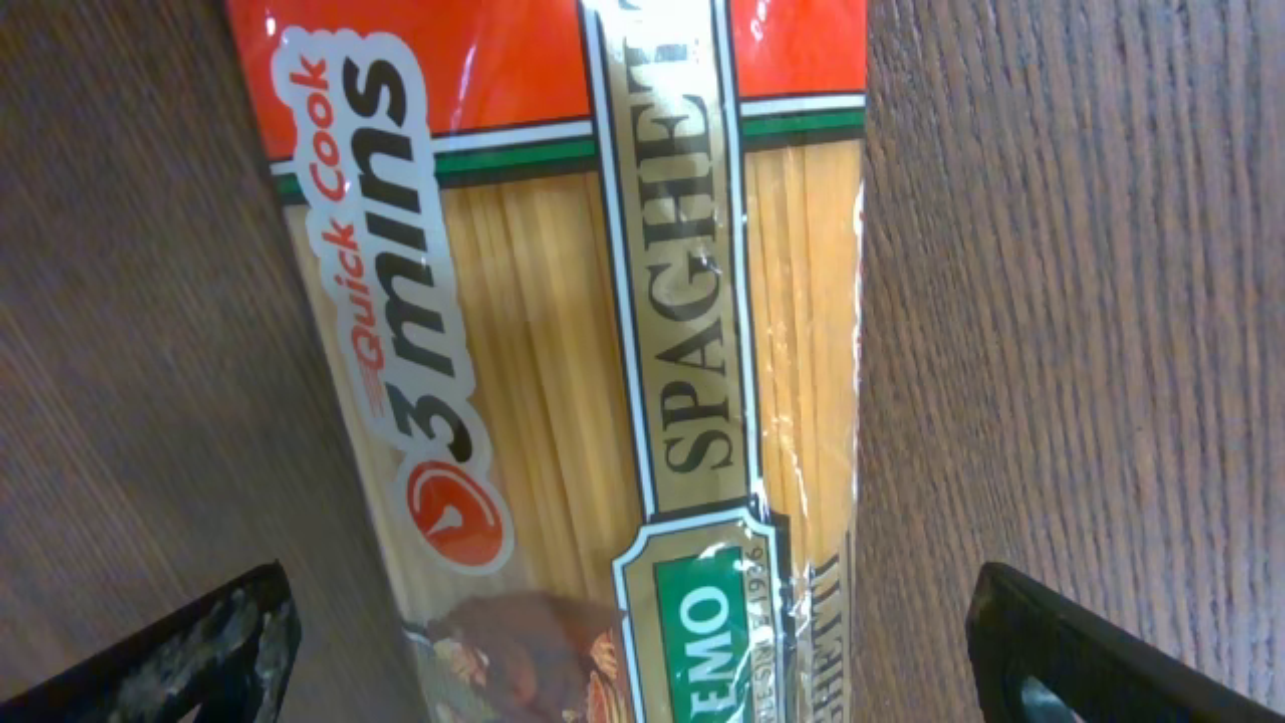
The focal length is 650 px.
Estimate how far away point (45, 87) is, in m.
0.124
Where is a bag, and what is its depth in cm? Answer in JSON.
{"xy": [569, 169], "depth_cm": 7.5}
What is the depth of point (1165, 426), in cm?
10.7
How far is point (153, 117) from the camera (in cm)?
12.2
